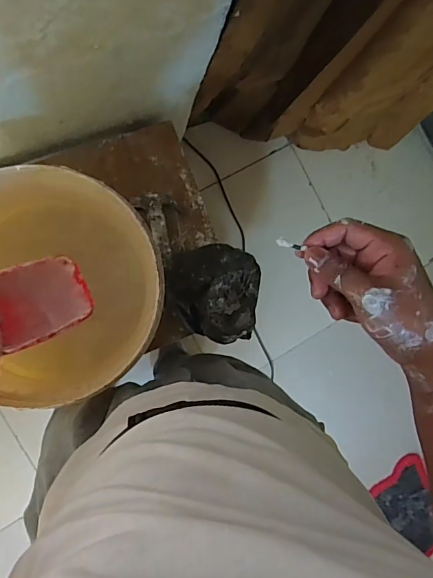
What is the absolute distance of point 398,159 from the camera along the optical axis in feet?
5.04

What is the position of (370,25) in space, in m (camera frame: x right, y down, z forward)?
(0.266, -0.455, 0.750)

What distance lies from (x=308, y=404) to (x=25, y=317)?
3.295 ft

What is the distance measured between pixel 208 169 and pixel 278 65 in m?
0.43

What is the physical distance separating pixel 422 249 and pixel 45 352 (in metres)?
1.47

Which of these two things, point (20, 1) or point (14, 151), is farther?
point (14, 151)

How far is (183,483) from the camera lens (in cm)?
29.9

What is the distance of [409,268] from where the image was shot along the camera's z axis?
0.31 metres

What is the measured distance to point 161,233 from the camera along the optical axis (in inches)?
35.62

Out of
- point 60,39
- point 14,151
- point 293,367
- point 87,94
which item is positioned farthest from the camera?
point 293,367

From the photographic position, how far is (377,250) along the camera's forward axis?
0.33 metres

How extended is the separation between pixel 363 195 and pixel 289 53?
0.64 m

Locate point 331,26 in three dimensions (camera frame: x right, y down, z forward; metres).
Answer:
(0.204, -0.465, 0.771)

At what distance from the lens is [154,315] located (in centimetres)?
57.1

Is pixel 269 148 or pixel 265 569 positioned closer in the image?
pixel 265 569

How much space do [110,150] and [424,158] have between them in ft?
3.63

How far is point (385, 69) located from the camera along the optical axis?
0.85m

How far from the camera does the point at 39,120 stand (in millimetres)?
781

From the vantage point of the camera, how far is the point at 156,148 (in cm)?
92.6

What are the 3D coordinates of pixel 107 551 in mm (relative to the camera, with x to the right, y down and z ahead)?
(-68, 163, 271)

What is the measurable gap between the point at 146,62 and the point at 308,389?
3.431ft

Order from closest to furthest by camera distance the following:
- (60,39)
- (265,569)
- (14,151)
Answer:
(265,569) → (60,39) → (14,151)

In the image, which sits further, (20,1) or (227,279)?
(227,279)
